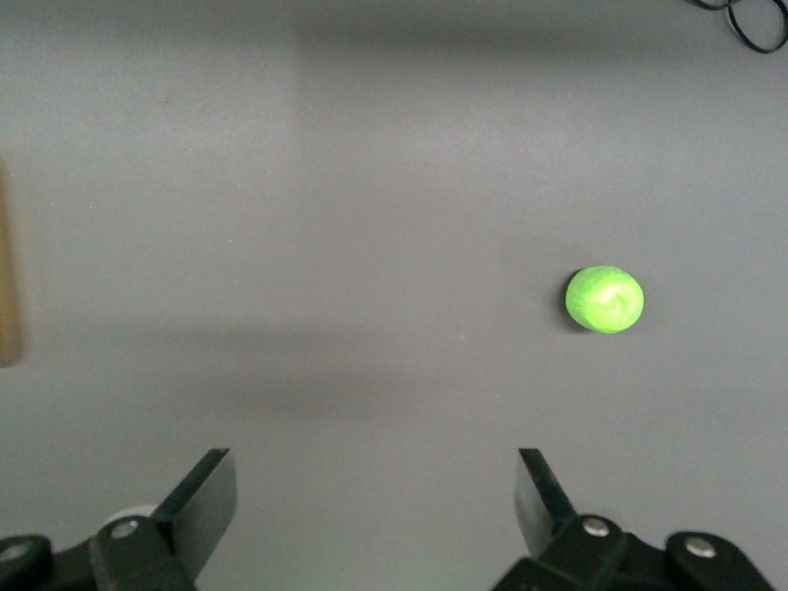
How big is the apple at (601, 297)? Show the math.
Physical size ≈ 7.7 cm
Edge pixels: (568, 286), (642, 311)
Size in pixels = √((642 - 568)² + (311 - 286)²) = 78 px
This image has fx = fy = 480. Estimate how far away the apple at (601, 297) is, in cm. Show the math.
Depth = focal length × physical size / size in pixels = 480 × 7.7 / 78 = 47.4 cm
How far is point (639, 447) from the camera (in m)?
0.59
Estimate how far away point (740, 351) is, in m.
0.56
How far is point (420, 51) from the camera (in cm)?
50.1
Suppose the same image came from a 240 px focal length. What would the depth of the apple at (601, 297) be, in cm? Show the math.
Depth = focal length × physical size / size in pixels = 240 × 7.7 / 78 = 23.7 cm
